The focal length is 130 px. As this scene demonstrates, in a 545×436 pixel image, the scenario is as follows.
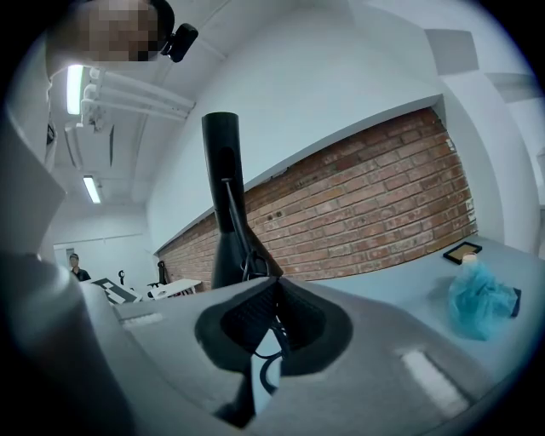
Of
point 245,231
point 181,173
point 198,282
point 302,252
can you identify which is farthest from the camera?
point 198,282

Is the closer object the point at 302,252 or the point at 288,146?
the point at 288,146

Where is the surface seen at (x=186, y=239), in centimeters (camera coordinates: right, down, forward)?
(-117.8, 33.5, 150.4)

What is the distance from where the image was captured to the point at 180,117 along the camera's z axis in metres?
1.145

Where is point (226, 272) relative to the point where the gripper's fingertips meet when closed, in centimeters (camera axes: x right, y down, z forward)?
(-6.1, 2.7, 5.8)

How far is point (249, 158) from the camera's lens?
2.278 feet

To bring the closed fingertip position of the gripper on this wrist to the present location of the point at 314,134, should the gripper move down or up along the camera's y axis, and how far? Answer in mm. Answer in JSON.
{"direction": "up", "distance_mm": 409}

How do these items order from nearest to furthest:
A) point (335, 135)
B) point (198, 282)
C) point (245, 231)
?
point (245, 231)
point (335, 135)
point (198, 282)

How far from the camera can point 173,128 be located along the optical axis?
1.477m

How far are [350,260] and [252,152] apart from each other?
30.69 inches

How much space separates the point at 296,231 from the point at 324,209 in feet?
0.640

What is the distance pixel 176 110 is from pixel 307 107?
5.270ft

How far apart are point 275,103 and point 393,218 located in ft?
2.765

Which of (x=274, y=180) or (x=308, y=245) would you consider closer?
(x=308, y=245)

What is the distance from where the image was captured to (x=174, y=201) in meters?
1.358

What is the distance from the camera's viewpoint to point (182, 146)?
121.3cm

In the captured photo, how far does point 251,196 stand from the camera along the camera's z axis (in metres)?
0.865

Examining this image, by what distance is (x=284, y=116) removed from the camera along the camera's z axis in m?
0.565

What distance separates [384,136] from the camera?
43.9 centimetres

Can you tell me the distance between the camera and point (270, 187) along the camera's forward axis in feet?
2.573

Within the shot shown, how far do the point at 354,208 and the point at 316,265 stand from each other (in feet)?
1.193

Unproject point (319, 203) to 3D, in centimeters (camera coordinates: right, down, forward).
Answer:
(23.0, -5.5, 64.1)

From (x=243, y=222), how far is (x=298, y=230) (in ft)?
1.920

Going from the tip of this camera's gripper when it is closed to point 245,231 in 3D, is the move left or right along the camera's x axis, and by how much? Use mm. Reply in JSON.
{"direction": "left", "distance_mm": 28}

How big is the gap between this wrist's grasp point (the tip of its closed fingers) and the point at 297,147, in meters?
0.580

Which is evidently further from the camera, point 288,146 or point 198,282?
point 198,282

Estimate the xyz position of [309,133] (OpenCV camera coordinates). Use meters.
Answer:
(0.155, -0.367, 0.512)
